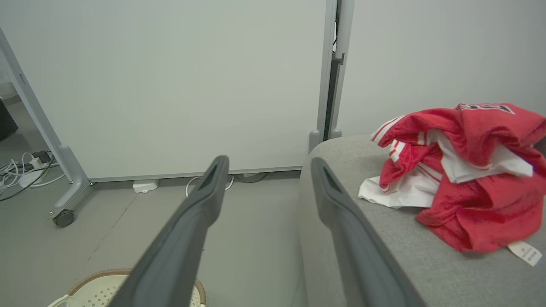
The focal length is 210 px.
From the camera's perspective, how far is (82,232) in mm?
697

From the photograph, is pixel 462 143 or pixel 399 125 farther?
pixel 399 125

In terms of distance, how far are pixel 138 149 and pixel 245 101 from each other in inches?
17.76

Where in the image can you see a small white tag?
(524, 253)

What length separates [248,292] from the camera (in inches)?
20.75

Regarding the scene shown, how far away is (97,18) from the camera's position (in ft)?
1.800

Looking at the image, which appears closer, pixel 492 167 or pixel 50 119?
pixel 492 167

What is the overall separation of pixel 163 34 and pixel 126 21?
102mm

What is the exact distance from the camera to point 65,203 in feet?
2.384

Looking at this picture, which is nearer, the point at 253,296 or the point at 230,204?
the point at 253,296

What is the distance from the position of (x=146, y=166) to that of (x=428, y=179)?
2.914 ft

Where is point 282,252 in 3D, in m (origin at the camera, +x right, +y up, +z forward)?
(0.033, -0.299, 0.619)

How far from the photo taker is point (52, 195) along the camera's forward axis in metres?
0.866

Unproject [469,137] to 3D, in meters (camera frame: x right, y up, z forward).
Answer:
(0.223, 0.017, 0.223)

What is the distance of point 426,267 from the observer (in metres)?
0.214

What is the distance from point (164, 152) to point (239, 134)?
0.967 feet

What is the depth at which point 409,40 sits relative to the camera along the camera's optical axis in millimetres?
610

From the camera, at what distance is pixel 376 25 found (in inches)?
23.16
